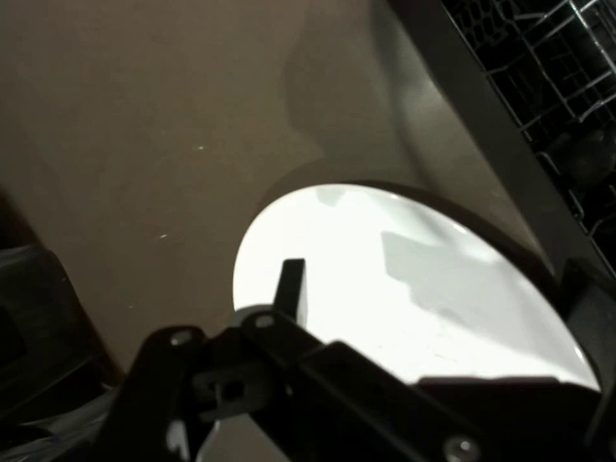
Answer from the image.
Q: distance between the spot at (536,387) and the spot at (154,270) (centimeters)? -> 32.9 centimeters.
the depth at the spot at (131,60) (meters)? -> 0.286 meters.
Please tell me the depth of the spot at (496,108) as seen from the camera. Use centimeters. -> 18.3 centimeters.
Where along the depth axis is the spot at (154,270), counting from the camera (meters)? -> 0.378 meters.
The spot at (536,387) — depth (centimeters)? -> 9.3 centimeters.
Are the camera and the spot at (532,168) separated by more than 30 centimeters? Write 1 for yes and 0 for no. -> 0
